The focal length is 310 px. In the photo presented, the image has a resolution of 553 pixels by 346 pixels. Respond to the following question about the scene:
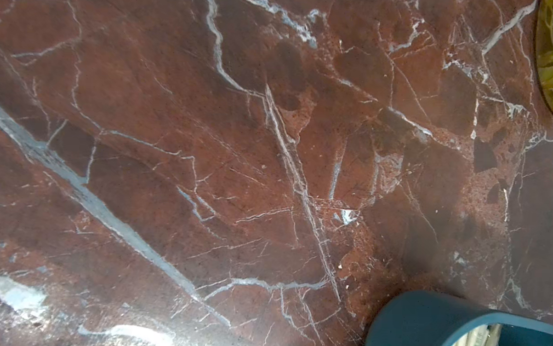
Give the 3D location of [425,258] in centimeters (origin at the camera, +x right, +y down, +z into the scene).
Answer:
(11.5, 6.1, 22.4)

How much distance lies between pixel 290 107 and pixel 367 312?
0.144 metres

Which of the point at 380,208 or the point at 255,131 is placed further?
the point at 380,208

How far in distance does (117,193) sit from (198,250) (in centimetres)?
4.9

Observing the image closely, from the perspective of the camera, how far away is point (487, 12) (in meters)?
0.226

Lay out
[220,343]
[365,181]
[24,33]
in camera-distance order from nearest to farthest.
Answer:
[24,33], [220,343], [365,181]

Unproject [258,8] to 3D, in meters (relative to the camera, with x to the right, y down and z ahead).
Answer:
(-0.009, -0.081, 0.177)

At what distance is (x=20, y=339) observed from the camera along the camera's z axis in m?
0.151

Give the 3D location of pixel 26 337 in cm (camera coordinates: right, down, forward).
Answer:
(-12.0, 7.5, 15.1)

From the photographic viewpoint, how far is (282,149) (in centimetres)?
18.5

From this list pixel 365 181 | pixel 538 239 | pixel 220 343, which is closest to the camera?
pixel 220 343

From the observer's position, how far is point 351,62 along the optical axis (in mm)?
196

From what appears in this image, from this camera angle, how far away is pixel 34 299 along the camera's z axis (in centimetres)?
15.2

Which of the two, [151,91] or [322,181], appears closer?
[151,91]

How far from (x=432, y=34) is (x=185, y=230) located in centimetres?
19.9

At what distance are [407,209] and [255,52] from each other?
0.141 meters

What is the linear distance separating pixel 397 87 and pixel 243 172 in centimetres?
11.6

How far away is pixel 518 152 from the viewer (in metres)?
0.247

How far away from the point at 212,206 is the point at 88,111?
7.1cm

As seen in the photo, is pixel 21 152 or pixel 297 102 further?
pixel 297 102

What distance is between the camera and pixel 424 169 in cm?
21.8

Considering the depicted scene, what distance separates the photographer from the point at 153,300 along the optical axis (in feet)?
0.550

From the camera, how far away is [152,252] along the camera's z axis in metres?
0.166
